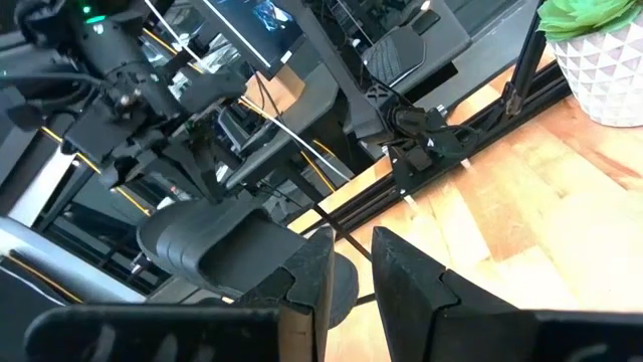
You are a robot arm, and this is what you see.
Depth-wise, along the approach, the potted succulent @ (593, 28) lies in front of the fingers by 10 in.
In the end effector's own frame, reaching the plant @ (573, 18) takes a move of 9 in to the right, 4 in up and 10 in forward.
In the wrist view, the vertical jog that puts the tool tip in line with the potted succulent @ (593, 28) is 4 in up.
I need to move sideways to line up with the potted succulent @ (593, 28), and the move is 10 in to the right.
